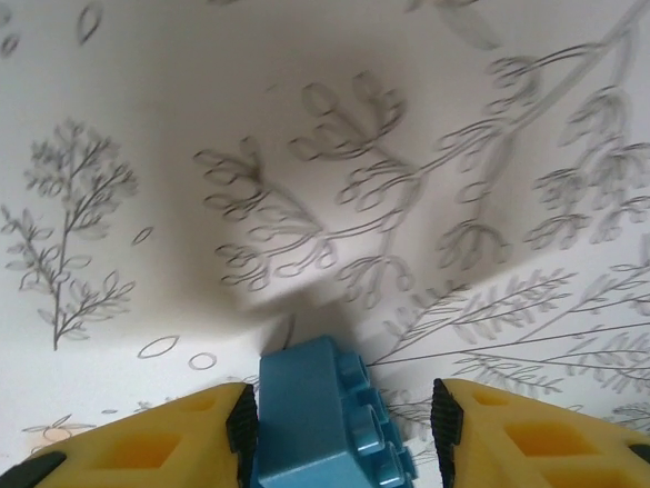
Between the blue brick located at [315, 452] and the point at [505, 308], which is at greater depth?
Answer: Farther: the point at [505, 308]
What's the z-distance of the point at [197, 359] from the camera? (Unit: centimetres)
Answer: That's 10.9 centimetres.
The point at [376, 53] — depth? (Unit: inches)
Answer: Roughly 2.9 inches.
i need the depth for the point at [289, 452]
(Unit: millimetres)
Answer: It's 90 millimetres away.
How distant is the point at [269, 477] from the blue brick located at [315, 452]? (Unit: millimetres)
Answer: Approximately 10 millimetres.
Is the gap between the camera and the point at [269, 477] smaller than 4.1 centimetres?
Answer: Nope.
